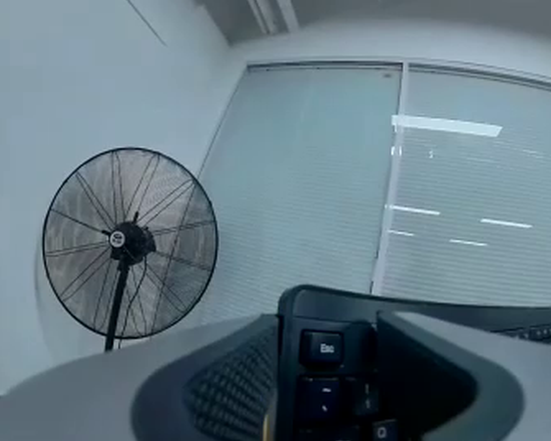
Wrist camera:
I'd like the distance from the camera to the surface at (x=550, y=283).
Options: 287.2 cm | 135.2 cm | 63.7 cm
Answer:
63.7 cm
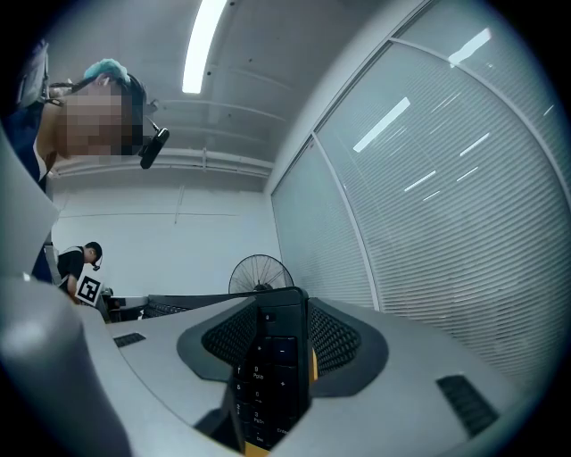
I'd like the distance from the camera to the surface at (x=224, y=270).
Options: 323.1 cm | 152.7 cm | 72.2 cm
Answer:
152.7 cm
